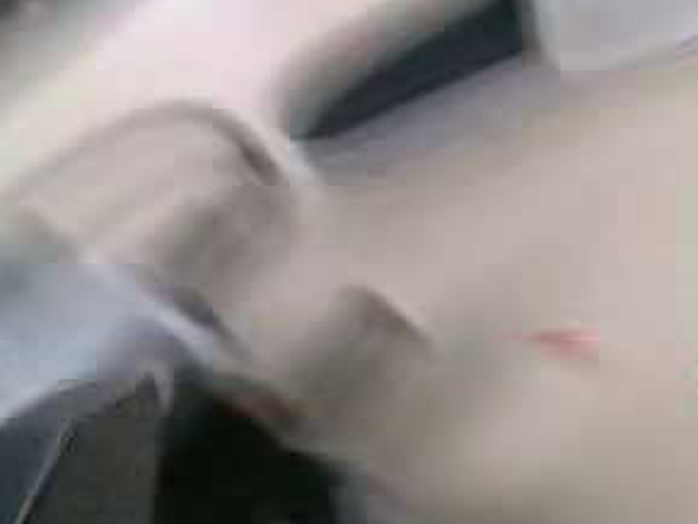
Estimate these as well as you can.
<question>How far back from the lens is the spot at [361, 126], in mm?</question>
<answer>roughly 419 millimeters</answer>
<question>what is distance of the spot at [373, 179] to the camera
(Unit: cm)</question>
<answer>roughly 40.9 centimeters</answer>
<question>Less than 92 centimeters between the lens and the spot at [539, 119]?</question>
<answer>yes</answer>
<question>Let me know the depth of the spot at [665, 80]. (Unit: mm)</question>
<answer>roughly 364 millimeters</answer>
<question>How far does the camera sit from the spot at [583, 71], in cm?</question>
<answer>roughly 39.0 centimeters</answer>
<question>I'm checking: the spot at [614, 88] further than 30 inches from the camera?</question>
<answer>no</answer>
